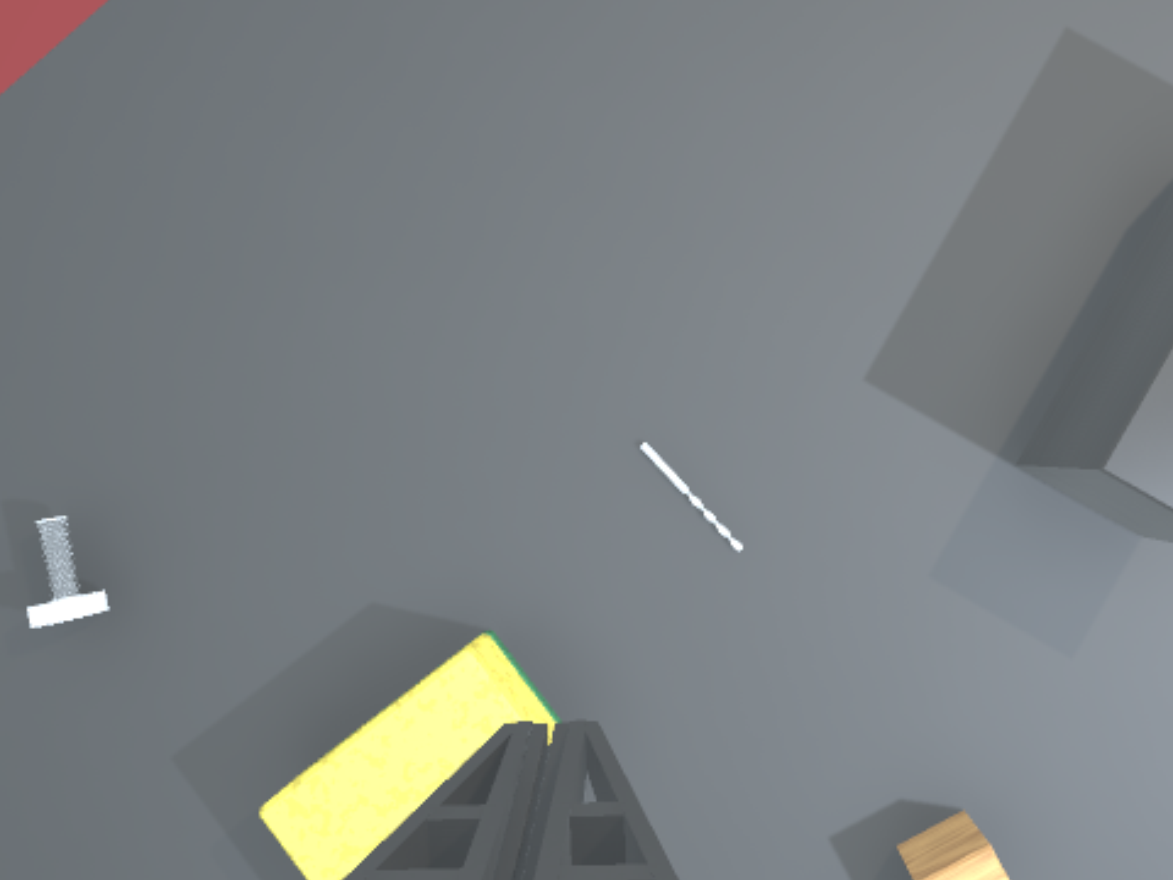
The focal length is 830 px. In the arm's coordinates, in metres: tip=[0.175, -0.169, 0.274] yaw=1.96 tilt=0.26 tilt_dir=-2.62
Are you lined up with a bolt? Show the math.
Bolt: at (62, 580)
Spot straight below the gripper: (639, 555)
Error right in the picture: about -0.215 m
Error up in the picture: about -0.004 m
Picture right, in the arm's axes = (cos(yaw), sin(yaw)) = (cos(1.96), sin(1.96)) = (-0.379, 0.925)
Picture up, in the arm's axes = (-sin(yaw), cos(yaw)) = (-0.925, -0.379)
Move = error right * picture right + error up * picture up = -0.215 * (-0.379, 0.925) + (-0.004) * (-0.925, -0.379) = (0.085, -0.197) m
Target = tip + move = (0.175, -0.169) + (0.085, -0.197) = (0.260, -0.366) m
Length of the move = sqrt(0.085^2 + (-0.197)^2) = 0.215 m
Lined up (within 0.02 m)? 0.215 >= 0.02, so no
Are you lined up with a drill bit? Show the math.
Drill bit: at (685, 490)
Spot straight below the gripper: (639, 555)
Error right in the picture: about 0.018 m
Error up in the picture: about 0.025 m
Picture right, in the arm's axes = (cos(yaw), sin(yaw)) = (cos(1.96), sin(1.96)) = (-0.379, 0.925)
Picture up, in the arm's axes = (-sin(yaw), cos(yaw)) = (-0.925, -0.379)
Move = error right * picture right + error up * picture up = 0.018 * (-0.379, 0.925) + 0.025 * (-0.925, -0.379) = (-0.030, 0.007) m
Target = tip + move = (0.175, -0.169) + (-0.030, 0.007) = (0.145, -0.162) m
Length of the move = sqrt((-0.030)^2 + 0.007^2) = 0.031 m
Lined up (within 0.02 m)? 0.031 >= 0.02, so no
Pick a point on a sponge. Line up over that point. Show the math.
Sponge: at (399, 761)
Spot straight below the gripper: (639, 555)
Error right in the picture: about -0.081 m
Error up in the picture: about -0.064 m
Picture right, in the arm's axes = (cos(yaw), sin(yaw)) = (cos(1.96), sin(1.96)) = (-0.379, 0.925)
Picture up, in the arm's axes = (-sin(yaw), cos(yaw)) = (-0.925, -0.379)
Move = error right * picture right + error up * picture up = -0.081 * (-0.379, 0.925) + (-0.064) * (-0.925, -0.379) = (0.090, -0.051) m
Target = tip + move = (0.175, -0.169) + (0.090, -0.051) = (0.265, -0.220) m
Length of the move = sqrt(0.090^2 + (-0.051)^2) = 0.103 m
Lined up to begin with (within 0.02 m)? 0.103 >= 0.02, so no
